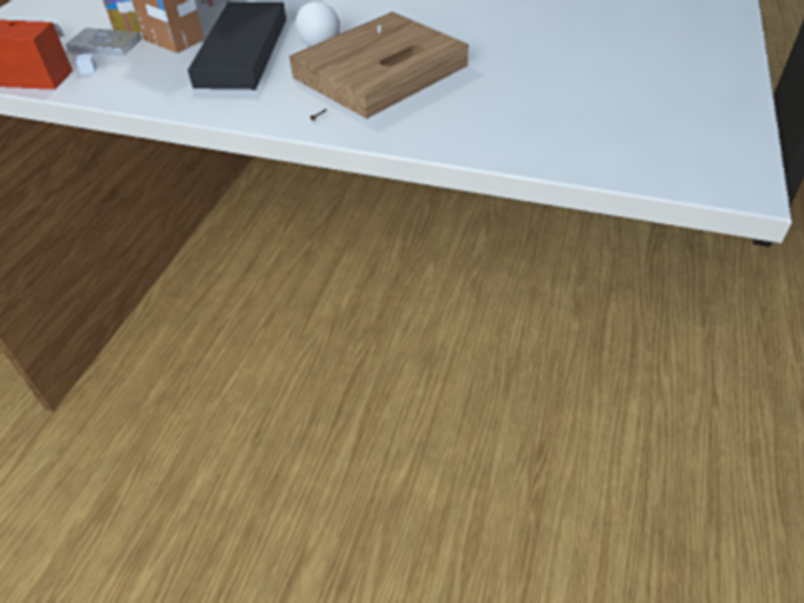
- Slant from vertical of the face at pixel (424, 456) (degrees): 90 degrees
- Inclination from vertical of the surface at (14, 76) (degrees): 0 degrees
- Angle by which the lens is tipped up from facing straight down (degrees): 44 degrees
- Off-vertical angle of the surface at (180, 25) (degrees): 1 degree
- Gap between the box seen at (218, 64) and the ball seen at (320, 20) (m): 0.032 m
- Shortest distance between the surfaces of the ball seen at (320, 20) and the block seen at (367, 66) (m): 0.011 m
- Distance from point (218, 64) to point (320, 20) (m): 0.139 m
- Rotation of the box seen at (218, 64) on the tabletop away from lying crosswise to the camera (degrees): 86 degrees
